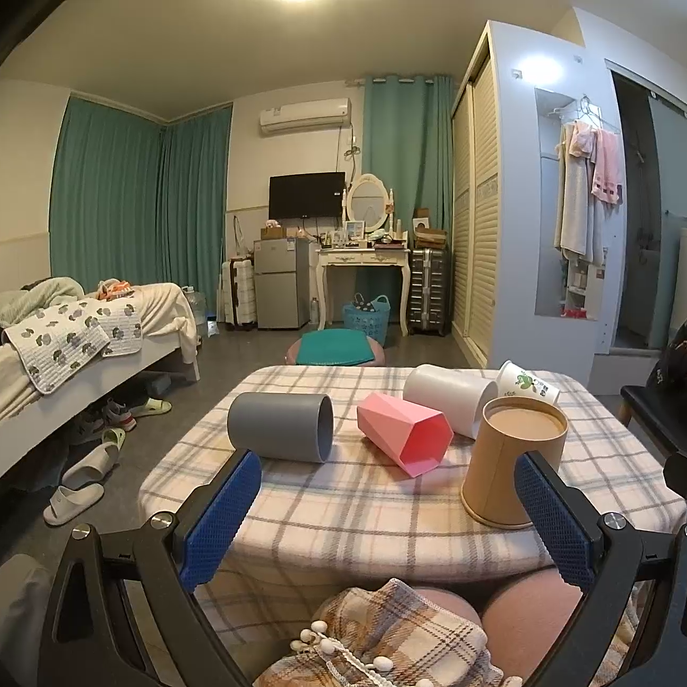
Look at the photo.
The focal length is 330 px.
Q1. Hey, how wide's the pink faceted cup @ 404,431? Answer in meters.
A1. 0.059 m

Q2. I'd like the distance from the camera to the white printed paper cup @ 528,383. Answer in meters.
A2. 0.380 m

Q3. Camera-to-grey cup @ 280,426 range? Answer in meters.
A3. 0.296 m

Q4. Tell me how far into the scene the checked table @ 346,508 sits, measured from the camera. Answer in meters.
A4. 0.264 m

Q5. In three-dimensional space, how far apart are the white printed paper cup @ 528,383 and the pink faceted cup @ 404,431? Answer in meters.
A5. 0.187 m

